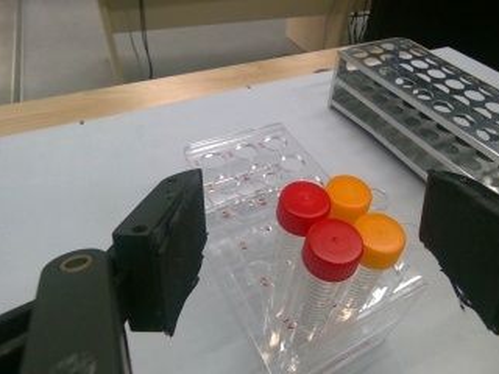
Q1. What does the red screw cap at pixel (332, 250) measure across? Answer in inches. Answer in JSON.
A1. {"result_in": 0.7}

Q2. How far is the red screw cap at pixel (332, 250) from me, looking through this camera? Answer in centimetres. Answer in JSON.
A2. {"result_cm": 11.6}

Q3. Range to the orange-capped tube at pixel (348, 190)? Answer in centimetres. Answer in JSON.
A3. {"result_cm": 14.4}

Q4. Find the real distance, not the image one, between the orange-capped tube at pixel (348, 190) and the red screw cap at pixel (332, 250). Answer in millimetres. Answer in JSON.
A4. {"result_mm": 36}

